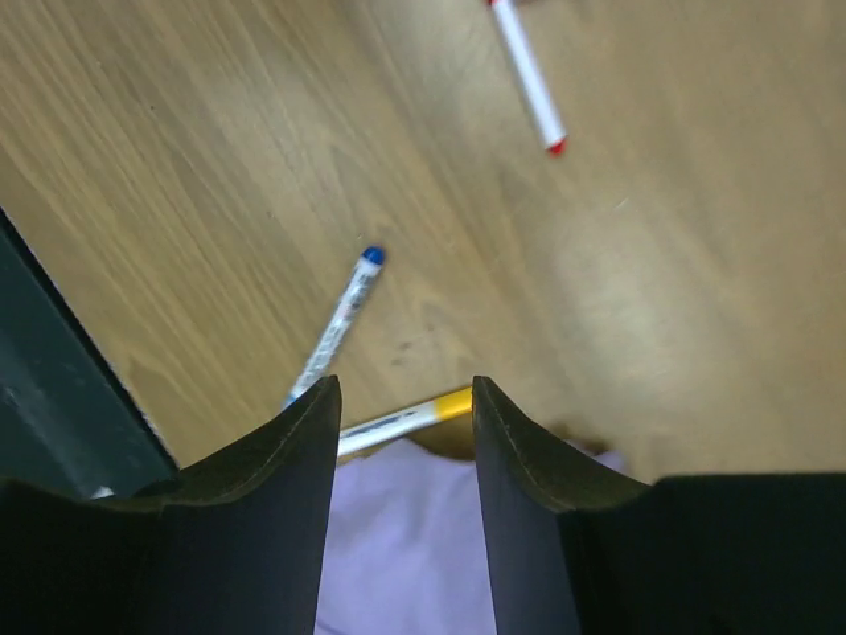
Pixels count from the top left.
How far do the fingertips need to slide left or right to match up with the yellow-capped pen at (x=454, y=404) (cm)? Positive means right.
+2.1
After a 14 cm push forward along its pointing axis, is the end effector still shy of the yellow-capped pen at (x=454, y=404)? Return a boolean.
False
